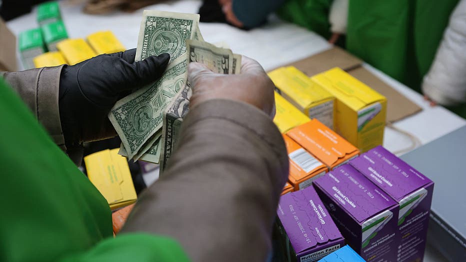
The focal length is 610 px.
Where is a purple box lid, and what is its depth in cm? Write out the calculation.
Location: (389, 173)
Opposite edges: (358, 157), (423, 186)
Apparent size = √((423 − 358)² + (186 − 157)²) = 71 px
Real size ≈ 10.9 cm
Depth = focal length × real size ÷ apparent size = 610 × 10.9 ÷ 71 = 93.6 cm
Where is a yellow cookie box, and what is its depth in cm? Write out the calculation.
Location: (355, 108)
Opposite edges: (330, 69), (378, 144)
Apparent size = √((378 − 330)² + (144 − 69)²) = 89 px
Real size ≈ 16.7 cm
Depth = focal length × real size ÷ apparent size = 610 × 16.7 ÷ 89 = 114.5 cm
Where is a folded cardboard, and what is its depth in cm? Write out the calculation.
Location: (362, 75)
Opposite edges: (313, 55), (418, 111)
Apparent size = √((418 − 313)² + (111 − 55)²) = 119 px
Real size ≈ 28.0 cm
Depth = focal length × real size ÷ apparent size = 610 × 28.0 ÷ 119 = 143.5 cm
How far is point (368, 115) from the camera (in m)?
1.12
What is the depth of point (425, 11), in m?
1.31
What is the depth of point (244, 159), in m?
0.66
